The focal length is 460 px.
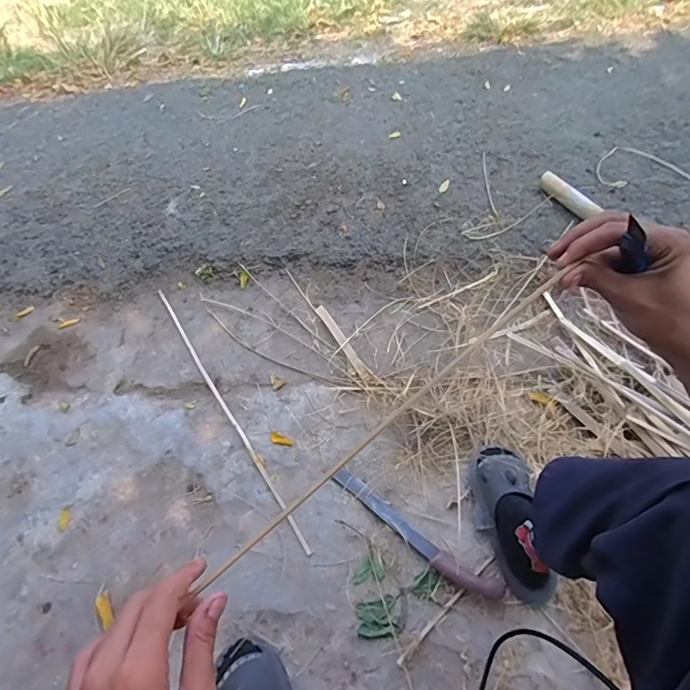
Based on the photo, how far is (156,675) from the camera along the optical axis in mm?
261

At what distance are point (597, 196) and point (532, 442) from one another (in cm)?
81.4

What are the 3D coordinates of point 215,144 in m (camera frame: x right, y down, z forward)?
(-0.477, -0.736, 1.689)

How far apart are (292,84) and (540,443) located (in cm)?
174.9

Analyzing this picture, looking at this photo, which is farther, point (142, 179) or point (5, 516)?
point (142, 179)

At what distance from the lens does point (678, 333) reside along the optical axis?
37.3 cm

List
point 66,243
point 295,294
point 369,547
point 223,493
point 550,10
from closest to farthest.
point 369,547 → point 223,493 → point 295,294 → point 66,243 → point 550,10

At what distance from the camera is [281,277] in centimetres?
135.6

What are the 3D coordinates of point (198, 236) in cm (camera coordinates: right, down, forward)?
(-45.3, -33.4, 142.4)

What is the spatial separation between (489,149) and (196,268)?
3.359 ft

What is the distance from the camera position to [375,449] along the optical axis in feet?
3.457

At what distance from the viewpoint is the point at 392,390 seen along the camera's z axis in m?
1.119

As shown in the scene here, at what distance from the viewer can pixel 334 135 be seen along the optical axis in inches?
65.23

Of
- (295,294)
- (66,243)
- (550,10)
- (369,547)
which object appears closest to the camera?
(369,547)

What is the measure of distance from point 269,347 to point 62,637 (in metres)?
0.744

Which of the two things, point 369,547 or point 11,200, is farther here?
point 11,200

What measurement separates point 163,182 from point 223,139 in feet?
0.988

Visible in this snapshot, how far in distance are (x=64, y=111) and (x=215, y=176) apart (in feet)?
3.254

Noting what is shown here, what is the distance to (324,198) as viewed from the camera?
1.458m

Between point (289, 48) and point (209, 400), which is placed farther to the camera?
point (289, 48)

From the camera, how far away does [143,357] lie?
49.79 inches

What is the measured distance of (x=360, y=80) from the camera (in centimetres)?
191.3

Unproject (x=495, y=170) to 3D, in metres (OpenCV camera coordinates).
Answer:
(0.479, -0.556, 1.464)
